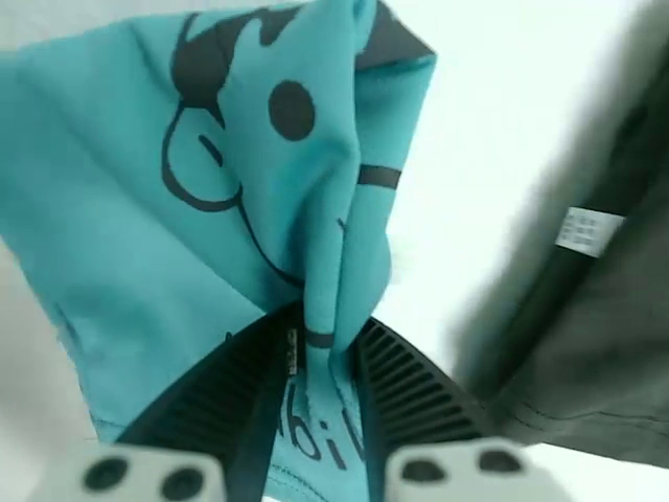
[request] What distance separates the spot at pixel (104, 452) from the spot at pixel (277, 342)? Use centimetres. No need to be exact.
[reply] 5 cm.
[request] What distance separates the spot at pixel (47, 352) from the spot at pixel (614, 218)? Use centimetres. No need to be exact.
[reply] 23 cm.
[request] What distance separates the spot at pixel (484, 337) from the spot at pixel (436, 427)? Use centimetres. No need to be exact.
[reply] 11 cm.
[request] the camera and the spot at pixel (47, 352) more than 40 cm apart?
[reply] Nope.
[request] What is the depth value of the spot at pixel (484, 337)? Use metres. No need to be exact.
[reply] 0.19 m.
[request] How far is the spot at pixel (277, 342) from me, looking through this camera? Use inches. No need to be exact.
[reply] 5 in.
